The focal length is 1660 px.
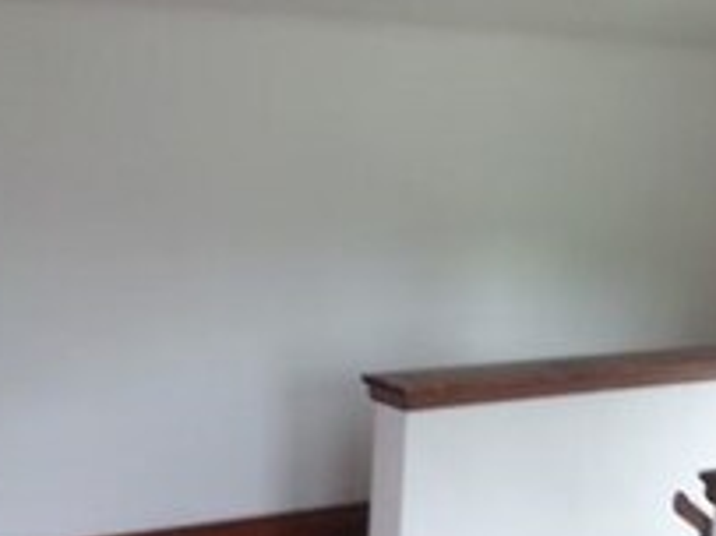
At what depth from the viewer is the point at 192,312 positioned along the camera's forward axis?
476cm

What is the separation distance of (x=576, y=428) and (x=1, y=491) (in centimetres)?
153

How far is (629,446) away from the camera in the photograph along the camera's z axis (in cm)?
434

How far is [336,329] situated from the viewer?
16.4ft

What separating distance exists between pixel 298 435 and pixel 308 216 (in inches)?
25.5

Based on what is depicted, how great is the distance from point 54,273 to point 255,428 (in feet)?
2.49

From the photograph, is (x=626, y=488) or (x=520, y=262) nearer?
(x=626, y=488)

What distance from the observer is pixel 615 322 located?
5.62 metres

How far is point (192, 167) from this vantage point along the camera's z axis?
185 inches

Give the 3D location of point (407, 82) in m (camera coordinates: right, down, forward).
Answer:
(0.15, -0.56, 5.06)

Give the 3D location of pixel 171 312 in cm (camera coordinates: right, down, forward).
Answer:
(-51, 12, 473)

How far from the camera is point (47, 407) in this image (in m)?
4.57

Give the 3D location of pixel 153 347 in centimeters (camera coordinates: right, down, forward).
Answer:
(-56, 22, 471)

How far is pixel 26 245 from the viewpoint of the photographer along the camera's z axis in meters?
4.50

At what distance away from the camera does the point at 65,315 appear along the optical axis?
4.57 meters

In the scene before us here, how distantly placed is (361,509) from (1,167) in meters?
1.48

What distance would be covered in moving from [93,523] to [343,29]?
5.16 ft

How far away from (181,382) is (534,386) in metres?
1.14

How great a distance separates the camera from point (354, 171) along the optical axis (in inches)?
196
